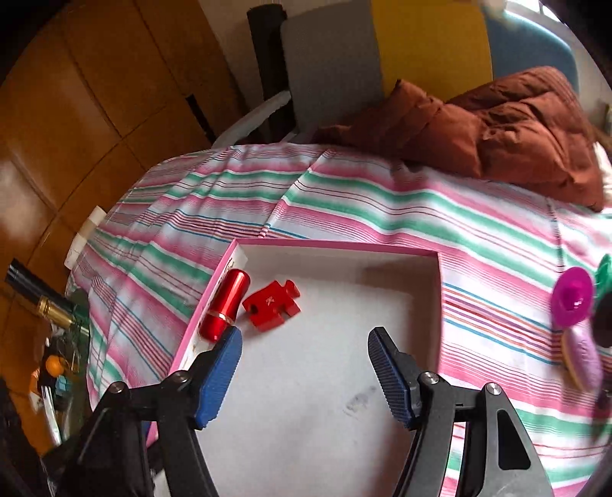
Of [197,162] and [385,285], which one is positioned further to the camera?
[197,162]

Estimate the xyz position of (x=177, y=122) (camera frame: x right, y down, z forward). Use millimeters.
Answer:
(-588, -669, 821)

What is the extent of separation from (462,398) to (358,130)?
12.31 inches

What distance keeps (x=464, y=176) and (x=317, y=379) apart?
0.283 meters

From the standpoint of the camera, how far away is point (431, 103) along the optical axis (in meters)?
0.195

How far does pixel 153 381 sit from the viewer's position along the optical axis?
0.190 m

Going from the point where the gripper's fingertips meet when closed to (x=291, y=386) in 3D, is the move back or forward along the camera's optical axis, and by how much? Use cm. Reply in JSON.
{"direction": "forward", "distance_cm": 2.7}

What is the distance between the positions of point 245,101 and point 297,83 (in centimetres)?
59.9

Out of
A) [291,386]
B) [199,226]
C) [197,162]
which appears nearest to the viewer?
[291,386]

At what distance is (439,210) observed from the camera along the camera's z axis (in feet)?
0.676

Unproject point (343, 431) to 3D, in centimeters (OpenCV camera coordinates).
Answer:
(2.6, 11.0, 12.8)

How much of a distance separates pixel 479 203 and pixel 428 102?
0.132 meters

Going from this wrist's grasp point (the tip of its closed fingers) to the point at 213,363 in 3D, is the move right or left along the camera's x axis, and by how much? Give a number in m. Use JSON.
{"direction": "left", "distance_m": 0.037}

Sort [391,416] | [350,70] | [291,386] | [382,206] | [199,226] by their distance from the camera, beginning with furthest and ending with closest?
[350,70], [199,226], [382,206], [291,386], [391,416]

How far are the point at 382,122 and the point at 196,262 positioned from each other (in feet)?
0.952

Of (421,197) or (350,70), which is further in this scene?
(350,70)

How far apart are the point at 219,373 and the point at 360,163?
0.974 ft

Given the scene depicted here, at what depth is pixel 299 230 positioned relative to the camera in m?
0.248

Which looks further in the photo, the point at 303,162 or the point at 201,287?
the point at 303,162

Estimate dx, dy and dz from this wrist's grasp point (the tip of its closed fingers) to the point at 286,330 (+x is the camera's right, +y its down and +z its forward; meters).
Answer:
(-0.015, 0.015, 0.054)

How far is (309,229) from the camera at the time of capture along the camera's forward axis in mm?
244

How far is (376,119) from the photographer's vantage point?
24.0 centimetres

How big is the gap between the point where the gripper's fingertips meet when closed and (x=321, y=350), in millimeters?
47

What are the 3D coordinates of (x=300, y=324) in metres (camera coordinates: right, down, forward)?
(-0.004, 0.046, 0.184)

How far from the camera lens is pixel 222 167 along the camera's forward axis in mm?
406

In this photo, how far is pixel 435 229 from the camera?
198mm

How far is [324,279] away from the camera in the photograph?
0.658ft
